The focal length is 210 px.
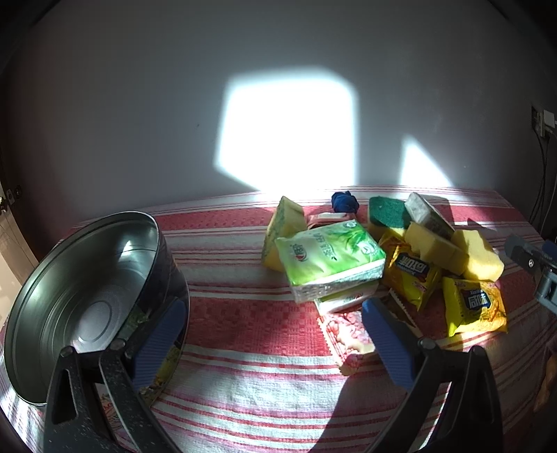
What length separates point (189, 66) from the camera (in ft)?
0.82

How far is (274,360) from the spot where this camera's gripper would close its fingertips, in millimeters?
57

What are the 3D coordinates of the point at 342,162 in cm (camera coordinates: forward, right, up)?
(34.9, 12.4, 13.7)

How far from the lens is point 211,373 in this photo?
0.441ft

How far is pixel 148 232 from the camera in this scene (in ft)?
0.78

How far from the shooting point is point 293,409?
0.11m

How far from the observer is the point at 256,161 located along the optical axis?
35.9 cm

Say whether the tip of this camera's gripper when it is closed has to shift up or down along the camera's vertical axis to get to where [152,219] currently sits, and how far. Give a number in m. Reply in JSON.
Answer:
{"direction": "up", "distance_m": 0.054}

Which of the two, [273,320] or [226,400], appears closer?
[226,400]

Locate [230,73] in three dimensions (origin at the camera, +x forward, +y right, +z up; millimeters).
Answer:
(263, -68, 266)

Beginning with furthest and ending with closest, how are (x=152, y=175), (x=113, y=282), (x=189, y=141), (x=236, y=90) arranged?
(x=152, y=175), (x=189, y=141), (x=236, y=90), (x=113, y=282)

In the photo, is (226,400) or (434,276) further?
(434,276)

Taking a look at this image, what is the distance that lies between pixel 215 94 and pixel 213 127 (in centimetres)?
6.1

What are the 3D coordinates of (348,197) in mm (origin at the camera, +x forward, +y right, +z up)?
(269, 102, 55)

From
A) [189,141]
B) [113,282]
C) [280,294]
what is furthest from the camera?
[189,141]

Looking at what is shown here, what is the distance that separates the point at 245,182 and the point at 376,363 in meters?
0.35

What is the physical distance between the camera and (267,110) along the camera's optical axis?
11.93 inches

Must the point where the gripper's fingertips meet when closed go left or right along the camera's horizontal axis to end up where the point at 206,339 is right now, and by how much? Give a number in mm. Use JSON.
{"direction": "left", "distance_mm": 56}

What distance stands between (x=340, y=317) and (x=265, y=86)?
33.5 centimetres

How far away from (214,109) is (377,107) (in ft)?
0.91

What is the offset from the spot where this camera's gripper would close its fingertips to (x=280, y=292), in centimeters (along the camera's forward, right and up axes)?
(6.3, 0.8, -1.6)

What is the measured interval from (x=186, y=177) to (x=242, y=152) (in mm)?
124

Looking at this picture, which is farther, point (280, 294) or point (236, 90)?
point (236, 90)

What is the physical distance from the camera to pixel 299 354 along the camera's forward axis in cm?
14.3

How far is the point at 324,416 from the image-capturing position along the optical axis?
0.330 ft

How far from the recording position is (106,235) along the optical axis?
24.8cm

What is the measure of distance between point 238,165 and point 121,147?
0.26m
